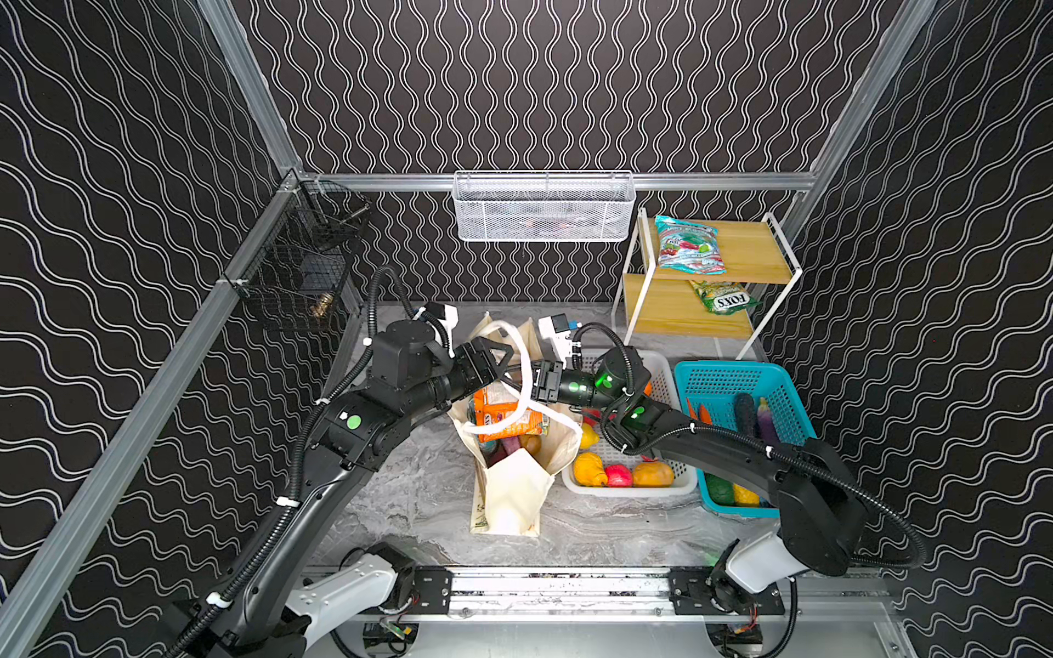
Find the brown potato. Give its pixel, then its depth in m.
(532, 442), 0.856 m
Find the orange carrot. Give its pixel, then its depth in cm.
(703, 415), 98.0 cm
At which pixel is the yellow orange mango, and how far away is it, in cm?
(645, 474), 84.3 cm
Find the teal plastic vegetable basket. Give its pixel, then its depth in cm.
(707, 391), 101.1 cm
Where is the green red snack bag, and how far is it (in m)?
(691, 248), 0.819 m
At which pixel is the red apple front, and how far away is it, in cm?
(618, 475), 83.2 cm
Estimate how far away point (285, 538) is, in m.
0.398
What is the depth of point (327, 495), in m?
0.414
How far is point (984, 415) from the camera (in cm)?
58.2
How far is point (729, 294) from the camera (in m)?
0.987
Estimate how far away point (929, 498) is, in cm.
66.9
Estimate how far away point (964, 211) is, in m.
0.616
